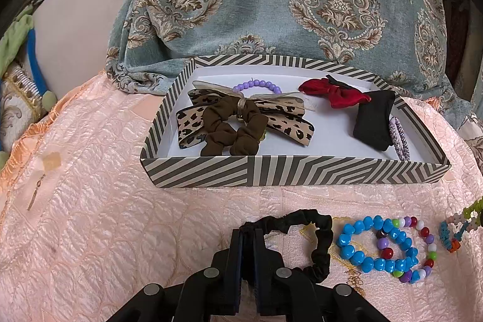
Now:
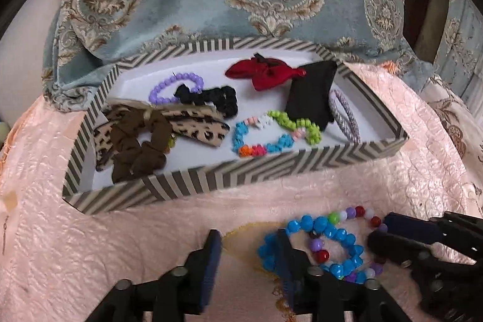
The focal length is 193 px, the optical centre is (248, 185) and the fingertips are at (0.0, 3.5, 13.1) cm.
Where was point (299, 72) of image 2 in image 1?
[367, 97]
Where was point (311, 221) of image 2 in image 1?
[382, 221]
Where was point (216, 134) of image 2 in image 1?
[305, 134]
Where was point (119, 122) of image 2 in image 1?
[211, 106]
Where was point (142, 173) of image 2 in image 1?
[242, 153]
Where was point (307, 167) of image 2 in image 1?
[376, 177]
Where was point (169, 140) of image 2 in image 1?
[263, 131]
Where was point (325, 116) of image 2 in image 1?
[387, 139]
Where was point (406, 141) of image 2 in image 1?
[447, 169]
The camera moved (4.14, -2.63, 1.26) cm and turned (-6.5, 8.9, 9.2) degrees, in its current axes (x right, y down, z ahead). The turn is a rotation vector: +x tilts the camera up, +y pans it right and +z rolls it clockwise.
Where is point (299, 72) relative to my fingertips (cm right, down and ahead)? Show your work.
Same point in image 1: (367, 97)
Lens distortion: too large to triangulate
Depth by eye ≈ 18.0 cm
Right of the camera ≈ 5.6 cm
Down from the camera ≈ -12.4 cm
From the fingertips = (right, down, depth) - fingertips = (5.6, -12.4, 18.0) - (0.0, 3.5, 13.1) = (5.6, -15.9, 4.9) cm
Would the fingertips close on that exact spot? no
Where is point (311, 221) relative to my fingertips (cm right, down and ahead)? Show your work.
Same point in image 1: (382, 221)
Lens distortion: significant, but it mostly cancels in the depth
Corrected for the turn = (382, 221) rotated by (6.5, -8.9, -9.2) degrees = (343, 179)
Disparity in y = 179 - 221 = -42 px
Pixels from centre = 179 - 185 = -6 px
Depth = (focal length · move down - pixels from centre · move ahead) / disparity = (193 · (-2.63) - (-6) · 1.26) / (-42) = (-507.59 - (-7.56)) / (-42) = -500.03 / (-42) = 11.9 cm
Right of the camera ≈ 4.1 cm
Down from the camera ≈ 2.3 cm
From the fingertips = (right, down, depth) - fingertips = (4.1, 2.3, 11.9) - (0.0, 3.5, 13.1) = (4.1, -1.2, -1.2) cm
Would the fingertips close on that exact spot? maybe
